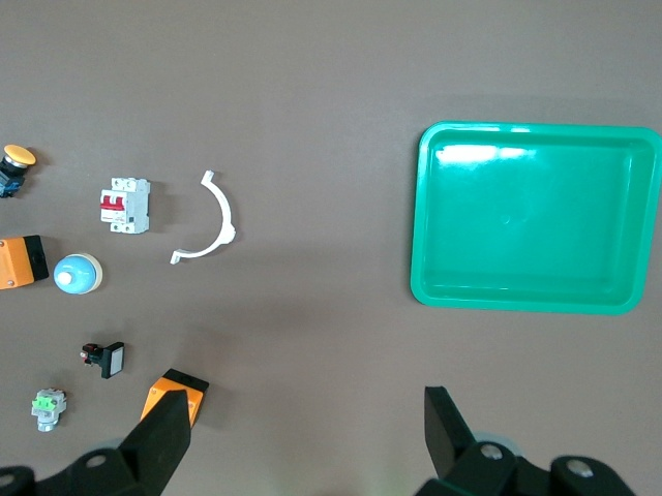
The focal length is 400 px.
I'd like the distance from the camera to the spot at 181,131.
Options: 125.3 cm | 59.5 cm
59.5 cm

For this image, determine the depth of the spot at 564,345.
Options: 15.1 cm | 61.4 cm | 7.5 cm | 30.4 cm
61.4 cm

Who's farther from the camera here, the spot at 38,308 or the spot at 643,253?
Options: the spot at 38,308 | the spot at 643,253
the spot at 38,308

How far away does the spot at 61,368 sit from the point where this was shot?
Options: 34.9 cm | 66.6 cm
66.6 cm

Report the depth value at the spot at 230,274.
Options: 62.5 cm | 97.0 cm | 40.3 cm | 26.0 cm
62.5 cm

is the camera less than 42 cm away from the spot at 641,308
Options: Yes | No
No

